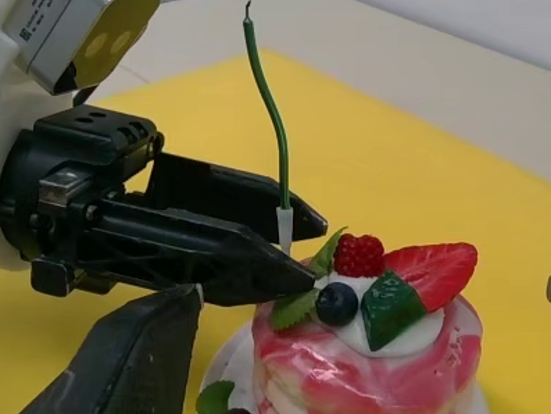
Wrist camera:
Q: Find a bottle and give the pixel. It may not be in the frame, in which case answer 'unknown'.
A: unknown
Q: For this photo, is the cake seen at x=365, y=375 or pixel x=125, y=364 closer to the camera? It may not be in the frame, in which case answer 'unknown'.
A: pixel x=125, y=364
Q: How far into the scene is pixel x=236, y=225, counting from the camera?
A: 17.8 cm
